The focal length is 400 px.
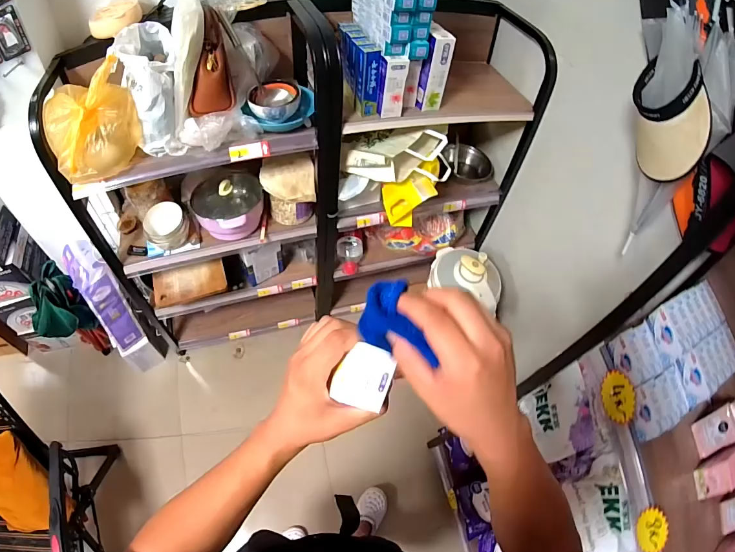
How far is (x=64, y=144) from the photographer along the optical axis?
0.653m

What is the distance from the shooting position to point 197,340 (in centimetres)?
165.0

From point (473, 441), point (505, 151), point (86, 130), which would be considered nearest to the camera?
point (473, 441)

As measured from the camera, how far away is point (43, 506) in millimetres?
742

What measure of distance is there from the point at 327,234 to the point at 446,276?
451mm

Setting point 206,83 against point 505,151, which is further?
point 505,151

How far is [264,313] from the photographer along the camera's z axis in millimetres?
1708

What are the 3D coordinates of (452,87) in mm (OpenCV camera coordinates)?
(302, -613, 1184)

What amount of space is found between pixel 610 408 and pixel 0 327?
222.7cm

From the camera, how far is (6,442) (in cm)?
70.8

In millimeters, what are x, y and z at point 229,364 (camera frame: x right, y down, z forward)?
(-615, 404, 1688)

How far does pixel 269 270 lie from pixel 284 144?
0.564m

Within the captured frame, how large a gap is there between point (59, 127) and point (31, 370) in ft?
5.174

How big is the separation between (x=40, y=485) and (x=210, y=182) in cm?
109.5

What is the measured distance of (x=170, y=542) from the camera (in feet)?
0.983

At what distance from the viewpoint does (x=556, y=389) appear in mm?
834

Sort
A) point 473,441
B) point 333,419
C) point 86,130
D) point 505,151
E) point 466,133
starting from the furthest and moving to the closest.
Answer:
point 466,133, point 505,151, point 86,130, point 333,419, point 473,441

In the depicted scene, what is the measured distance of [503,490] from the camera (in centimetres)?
30.4

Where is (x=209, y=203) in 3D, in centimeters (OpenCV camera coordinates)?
(-47.0, -22.1, 110.9)

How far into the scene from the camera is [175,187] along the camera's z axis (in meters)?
1.256

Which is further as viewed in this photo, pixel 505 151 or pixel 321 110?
pixel 505 151

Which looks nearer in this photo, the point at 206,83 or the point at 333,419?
the point at 333,419

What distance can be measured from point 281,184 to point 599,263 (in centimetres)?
92.7
